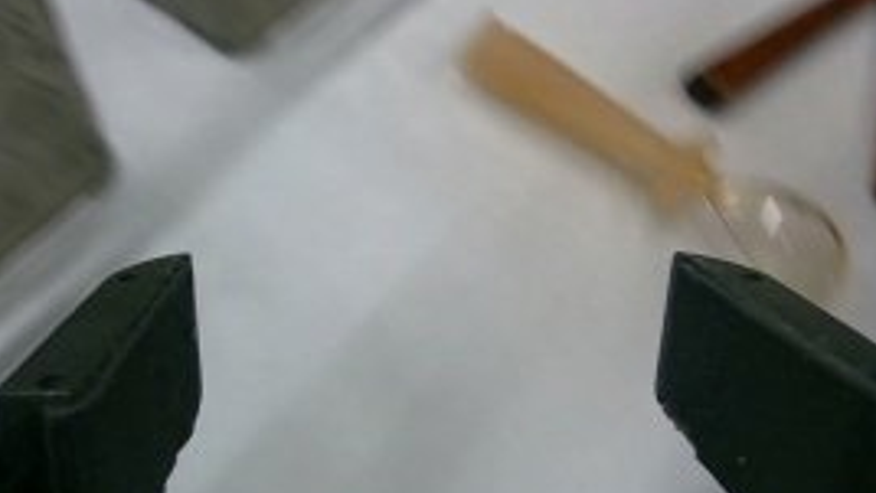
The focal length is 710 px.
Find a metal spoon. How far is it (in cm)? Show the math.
Pixel: (786, 236)
Edge pixels: (469, 53), (845, 270)
Span in the image = sqrt((845 - 469)^2 + (270 - 53)^2) = 434 px
True span ≈ 12.5 cm
Distance from the camera = focal length * true span / span in the image = 710 * 12.5 / 434 = 20.4 cm
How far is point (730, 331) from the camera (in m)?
0.086
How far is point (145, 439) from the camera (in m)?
0.080
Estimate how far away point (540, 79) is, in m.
0.212
